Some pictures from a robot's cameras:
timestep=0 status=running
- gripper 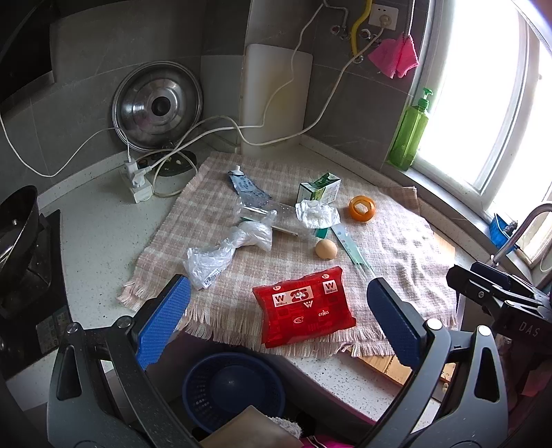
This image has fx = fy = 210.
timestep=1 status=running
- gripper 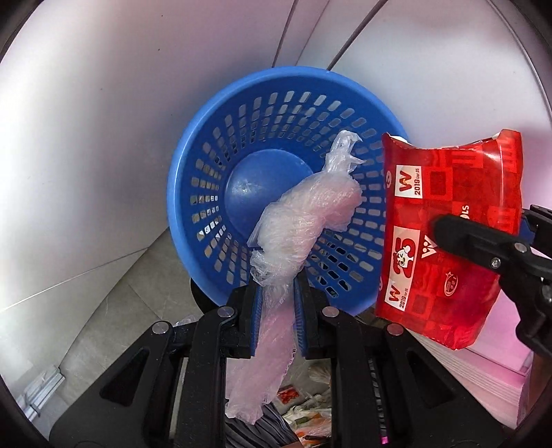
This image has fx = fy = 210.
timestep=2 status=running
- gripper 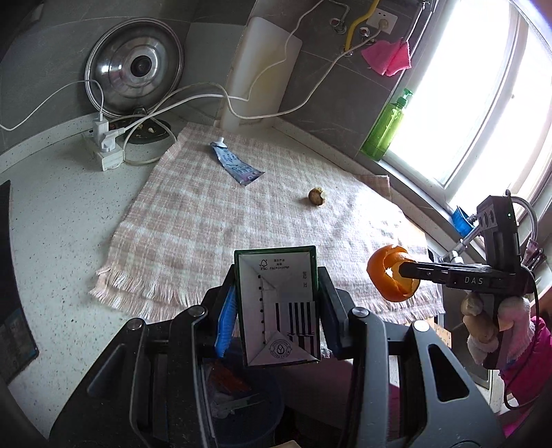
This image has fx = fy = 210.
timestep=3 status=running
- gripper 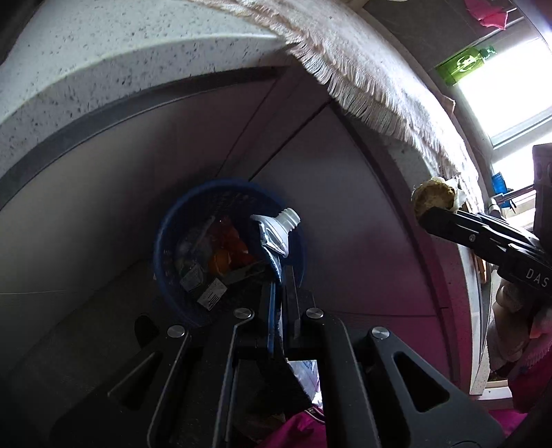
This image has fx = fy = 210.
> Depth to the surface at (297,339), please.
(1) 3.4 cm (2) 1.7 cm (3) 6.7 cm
(3) 6.7 cm
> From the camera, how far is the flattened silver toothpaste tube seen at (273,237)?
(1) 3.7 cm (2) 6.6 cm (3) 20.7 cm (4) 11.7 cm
(4) 11.7 cm
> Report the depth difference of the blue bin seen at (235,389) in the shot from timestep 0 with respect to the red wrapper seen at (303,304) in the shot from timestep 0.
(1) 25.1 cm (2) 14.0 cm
(1) 25.1 cm
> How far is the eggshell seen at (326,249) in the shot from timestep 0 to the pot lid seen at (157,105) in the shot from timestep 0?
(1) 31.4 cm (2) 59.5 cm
(2) 59.5 cm
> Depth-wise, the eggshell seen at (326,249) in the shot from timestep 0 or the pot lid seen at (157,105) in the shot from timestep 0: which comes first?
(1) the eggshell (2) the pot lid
(1) the eggshell
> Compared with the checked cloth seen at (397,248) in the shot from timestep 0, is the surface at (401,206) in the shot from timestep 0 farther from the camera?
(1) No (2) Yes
(2) Yes
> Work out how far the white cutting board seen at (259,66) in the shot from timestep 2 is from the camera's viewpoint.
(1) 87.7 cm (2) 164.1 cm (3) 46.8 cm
(3) 46.8 cm
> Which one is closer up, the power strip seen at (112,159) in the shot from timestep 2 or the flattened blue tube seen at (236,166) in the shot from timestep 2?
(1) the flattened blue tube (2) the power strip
(2) the power strip
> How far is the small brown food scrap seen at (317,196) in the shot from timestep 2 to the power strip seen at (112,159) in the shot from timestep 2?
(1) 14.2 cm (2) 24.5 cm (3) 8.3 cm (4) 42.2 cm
(4) 42.2 cm
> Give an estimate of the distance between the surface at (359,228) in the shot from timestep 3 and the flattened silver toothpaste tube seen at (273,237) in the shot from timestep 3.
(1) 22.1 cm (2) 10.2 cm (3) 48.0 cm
(1) 22.1 cm
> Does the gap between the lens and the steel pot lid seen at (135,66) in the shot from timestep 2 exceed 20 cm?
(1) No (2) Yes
(2) Yes
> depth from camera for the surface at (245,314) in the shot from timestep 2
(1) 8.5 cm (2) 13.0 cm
(1) 8.5 cm
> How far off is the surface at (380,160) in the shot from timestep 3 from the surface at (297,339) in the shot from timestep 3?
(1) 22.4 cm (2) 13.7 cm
(1) 22.4 cm
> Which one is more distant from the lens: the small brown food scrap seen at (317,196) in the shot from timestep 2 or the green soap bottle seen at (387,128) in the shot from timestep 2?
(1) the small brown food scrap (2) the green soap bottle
(2) the green soap bottle
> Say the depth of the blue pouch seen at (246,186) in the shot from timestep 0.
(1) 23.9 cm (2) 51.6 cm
(2) 51.6 cm
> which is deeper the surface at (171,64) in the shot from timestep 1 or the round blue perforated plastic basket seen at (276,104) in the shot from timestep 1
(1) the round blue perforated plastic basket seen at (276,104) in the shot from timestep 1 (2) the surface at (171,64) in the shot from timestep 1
(1) the round blue perforated plastic basket seen at (276,104) in the shot from timestep 1
